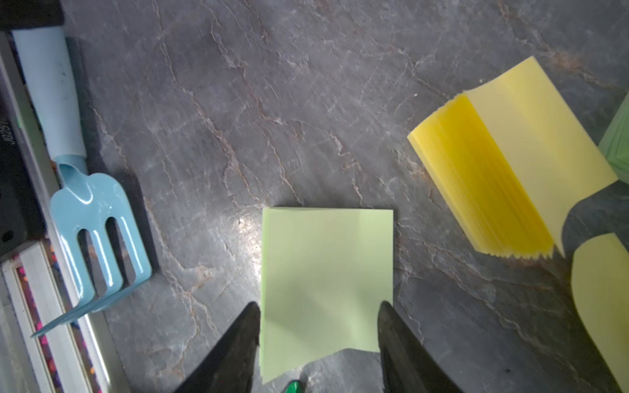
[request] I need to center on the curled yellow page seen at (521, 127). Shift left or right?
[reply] right
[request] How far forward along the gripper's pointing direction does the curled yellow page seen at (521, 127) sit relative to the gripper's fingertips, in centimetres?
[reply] 6.2
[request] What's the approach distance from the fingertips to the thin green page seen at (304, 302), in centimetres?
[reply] 1.8
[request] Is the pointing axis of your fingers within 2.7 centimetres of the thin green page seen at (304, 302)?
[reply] yes
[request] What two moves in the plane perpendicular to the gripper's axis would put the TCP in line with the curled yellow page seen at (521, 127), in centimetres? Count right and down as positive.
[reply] [11.3, -6.3]
